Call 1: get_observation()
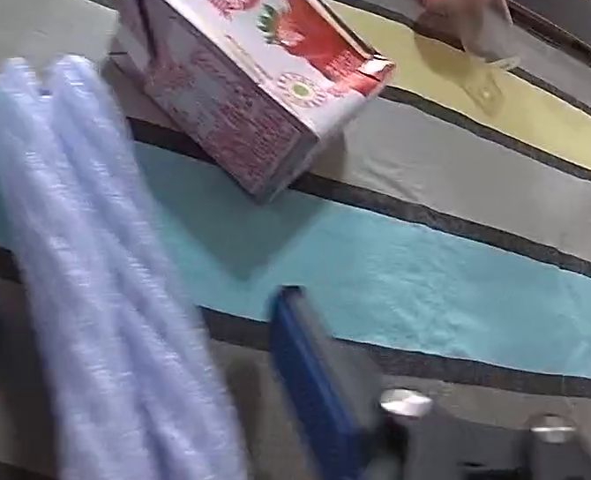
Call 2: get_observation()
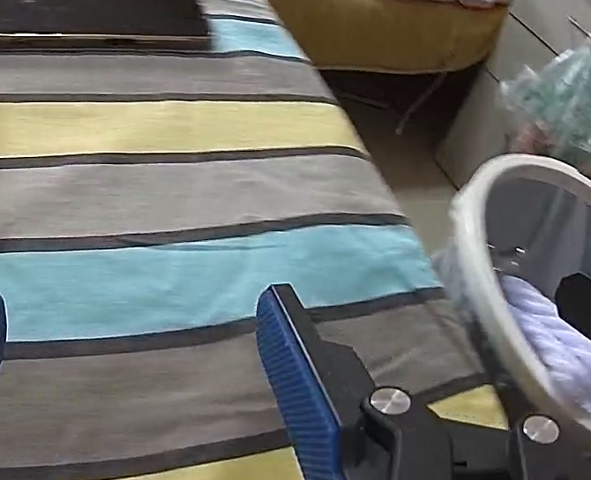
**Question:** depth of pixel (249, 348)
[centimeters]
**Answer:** 22.4

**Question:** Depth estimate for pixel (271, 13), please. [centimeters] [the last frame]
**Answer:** 42.6

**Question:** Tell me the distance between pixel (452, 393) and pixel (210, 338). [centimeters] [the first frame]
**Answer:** 7.8

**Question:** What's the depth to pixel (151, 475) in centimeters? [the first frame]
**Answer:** 8.7

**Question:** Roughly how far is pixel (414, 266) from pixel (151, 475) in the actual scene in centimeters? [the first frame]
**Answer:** 11.1

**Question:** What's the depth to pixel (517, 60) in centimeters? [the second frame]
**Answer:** 102.4

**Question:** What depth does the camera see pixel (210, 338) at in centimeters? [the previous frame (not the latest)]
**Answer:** 13.5

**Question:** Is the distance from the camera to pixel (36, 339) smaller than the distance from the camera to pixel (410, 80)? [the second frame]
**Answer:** yes

